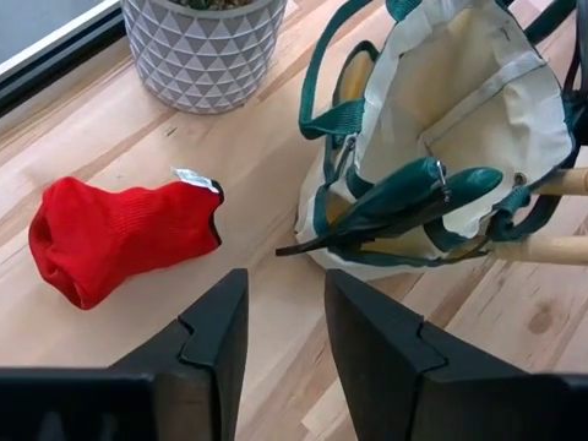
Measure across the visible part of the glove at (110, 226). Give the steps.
True size ≈ 13.3 cm
Edge pixels: (35, 262), (209, 180)
Size in pixels = sqrt((209 - 35)^2 + (262 - 180)^2) = 192 px
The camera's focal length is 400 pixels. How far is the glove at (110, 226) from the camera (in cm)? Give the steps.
Depth = focal length * true size / size in pixels = 400 * 13.3 / 192 = 27.7 cm
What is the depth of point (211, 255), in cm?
34.0
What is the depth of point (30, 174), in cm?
33.7
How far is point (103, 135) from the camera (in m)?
0.356
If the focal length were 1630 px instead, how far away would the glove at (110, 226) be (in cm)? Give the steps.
Depth = focal length * true size / size in pixels = 1630 * 13.3 / 192 = 112.9 cm
